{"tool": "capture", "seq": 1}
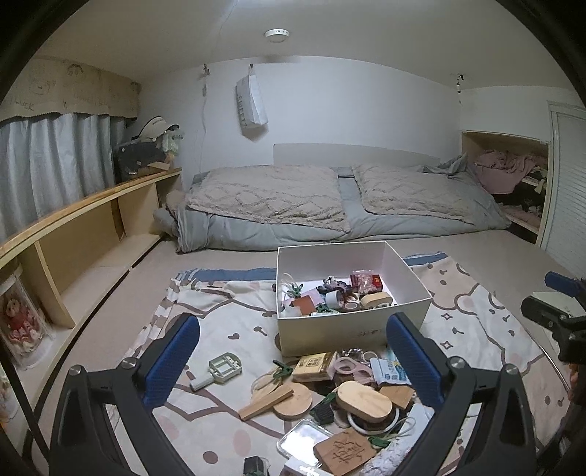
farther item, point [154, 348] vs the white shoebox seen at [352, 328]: white shoebox seen at [352, 328]
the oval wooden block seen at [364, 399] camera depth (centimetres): 26.7
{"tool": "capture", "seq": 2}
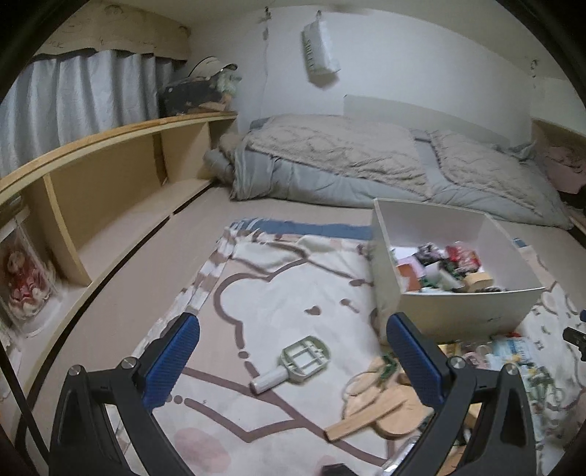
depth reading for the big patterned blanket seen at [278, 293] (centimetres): 38.0
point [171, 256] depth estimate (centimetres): 46.5
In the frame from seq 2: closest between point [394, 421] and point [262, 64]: point [394, 421]
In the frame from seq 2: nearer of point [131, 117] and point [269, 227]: point [269, 227]
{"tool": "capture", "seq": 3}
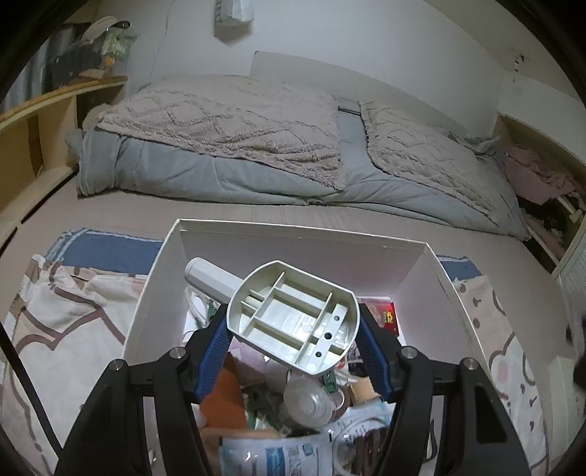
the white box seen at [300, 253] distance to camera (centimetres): 25.6
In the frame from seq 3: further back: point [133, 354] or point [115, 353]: point [115, 353]
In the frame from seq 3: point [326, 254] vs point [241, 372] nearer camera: point [241, 372]
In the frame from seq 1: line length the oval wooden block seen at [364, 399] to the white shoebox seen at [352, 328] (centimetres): 14.2
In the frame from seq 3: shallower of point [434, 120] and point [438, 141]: point [438, 141]
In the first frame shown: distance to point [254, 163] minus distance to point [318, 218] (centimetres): 28.2
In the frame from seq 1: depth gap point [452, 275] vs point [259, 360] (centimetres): 20.1
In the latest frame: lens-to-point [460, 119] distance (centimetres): 80.4
